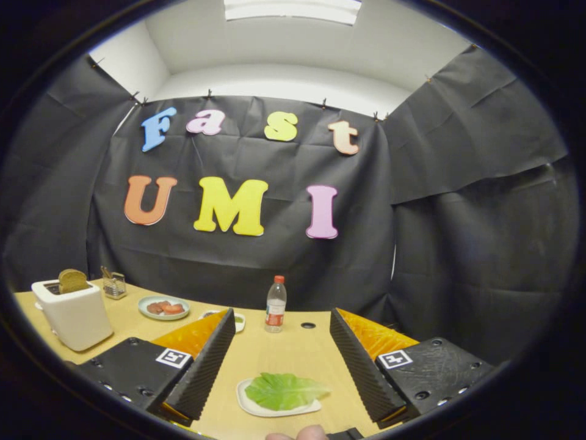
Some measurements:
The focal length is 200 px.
farther from camera (point <326, 263> vs the pale plate @ <164, 307>): Point <326, 263>
point <366, 236>/the plastic bottle @ <275, 304> farther from lens: Point <366, 236>
estimated depth of point <251, 199>: 38.3 inches
point <242, 157> distance from viewpoint: 39.1 inches
distance from camera to the small white dish @ <240, 321>: 22.8 inches
